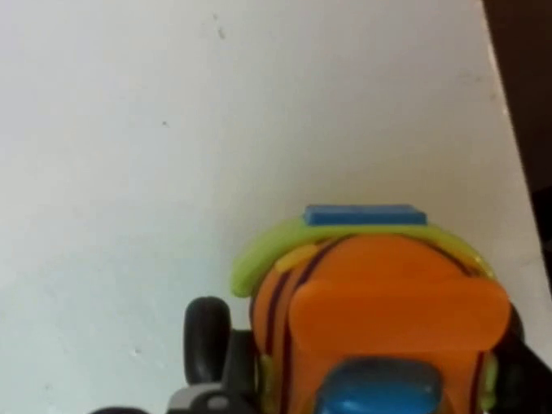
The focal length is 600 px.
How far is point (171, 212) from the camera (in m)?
0.198
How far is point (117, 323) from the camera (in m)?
0.207
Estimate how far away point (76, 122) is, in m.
0.189
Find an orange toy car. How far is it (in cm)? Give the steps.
Location: (379, 311)
Opposite edges: (254, 354), (493, 346)
Apparent size = √((493 − 254)² + (354 − 346)²) = 239 px
Physical size ≈ 5.7 cm
Distance from the camera = focal length × physical size ÷ apparent size = 600 × 5.7 ÷ 239 = 14.3 cm
